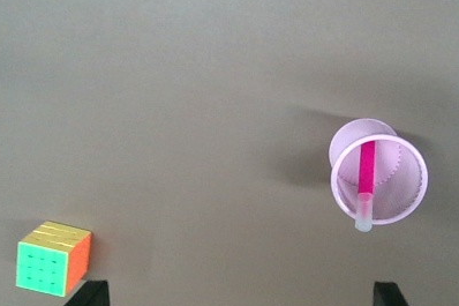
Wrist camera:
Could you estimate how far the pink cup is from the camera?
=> About 496 mm
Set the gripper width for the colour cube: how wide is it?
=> About 81 mm
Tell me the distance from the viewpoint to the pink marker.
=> About 430 mm
